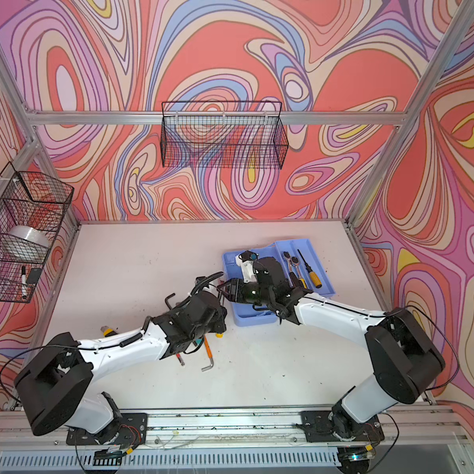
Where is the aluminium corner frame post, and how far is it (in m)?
(466, 14), 0.721 m
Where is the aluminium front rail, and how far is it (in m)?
(446, 422), 0.774 m
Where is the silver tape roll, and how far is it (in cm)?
(28, 232), 75.4 cm
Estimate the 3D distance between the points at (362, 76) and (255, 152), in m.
0.375
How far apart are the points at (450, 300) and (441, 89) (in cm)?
59.7
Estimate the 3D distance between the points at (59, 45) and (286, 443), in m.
1.207
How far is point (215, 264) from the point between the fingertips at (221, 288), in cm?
22.4
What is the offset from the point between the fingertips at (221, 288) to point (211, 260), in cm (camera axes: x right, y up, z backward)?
-2.3, 7.8, -22.0
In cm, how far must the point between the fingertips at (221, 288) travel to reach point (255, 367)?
25.3
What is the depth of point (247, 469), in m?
0.707
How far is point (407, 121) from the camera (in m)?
0.920
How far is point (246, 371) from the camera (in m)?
0.851
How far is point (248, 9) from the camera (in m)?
0.747
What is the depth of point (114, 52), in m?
0.807
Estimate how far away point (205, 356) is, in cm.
87.5
